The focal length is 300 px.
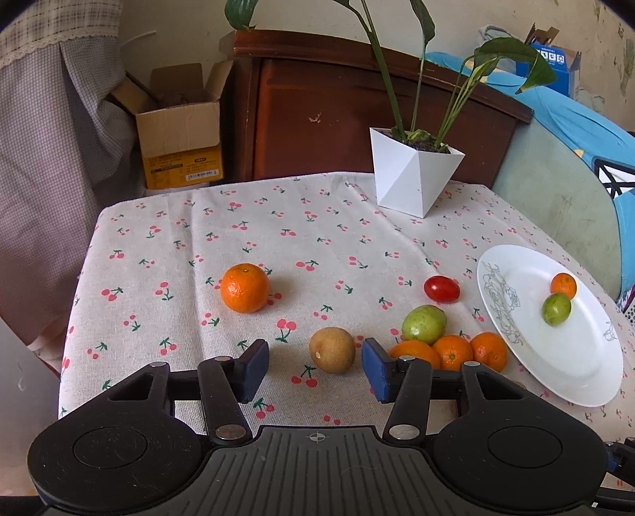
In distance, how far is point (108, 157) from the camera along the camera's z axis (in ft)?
1.014

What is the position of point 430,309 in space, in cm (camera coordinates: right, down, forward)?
(7.3, 2.3, 18.3)

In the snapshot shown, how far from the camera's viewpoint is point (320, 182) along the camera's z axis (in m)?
0.342

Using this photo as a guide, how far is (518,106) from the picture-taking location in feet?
1.129

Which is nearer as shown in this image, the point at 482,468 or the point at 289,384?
the point at 482,468

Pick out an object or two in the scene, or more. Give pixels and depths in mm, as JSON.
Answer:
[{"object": "dark wooden cabinet", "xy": [341, 103], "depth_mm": 294}, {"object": "white faceted planter", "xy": [413, 175], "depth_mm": 286}, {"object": "open cardboard box", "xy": [181, 131], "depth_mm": 353}, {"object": "cherry-print cloth", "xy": [238, 222], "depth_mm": 264}]

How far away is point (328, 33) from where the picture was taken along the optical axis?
532 millimetres

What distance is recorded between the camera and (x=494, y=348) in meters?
0.164

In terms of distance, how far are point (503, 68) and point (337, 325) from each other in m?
0.719

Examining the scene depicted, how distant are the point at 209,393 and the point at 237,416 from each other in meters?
0.014

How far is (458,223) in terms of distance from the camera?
0.338m

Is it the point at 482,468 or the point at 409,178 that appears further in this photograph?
the point at 409,178

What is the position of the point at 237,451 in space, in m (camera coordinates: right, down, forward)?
(-0.017, 0.038, 0.054)

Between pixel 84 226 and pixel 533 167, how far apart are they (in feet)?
2.323

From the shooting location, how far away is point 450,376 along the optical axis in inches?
3.60

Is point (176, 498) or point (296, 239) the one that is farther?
point (296, 239)

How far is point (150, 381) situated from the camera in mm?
80

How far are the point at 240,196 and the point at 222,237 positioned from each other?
7.4 centimetres
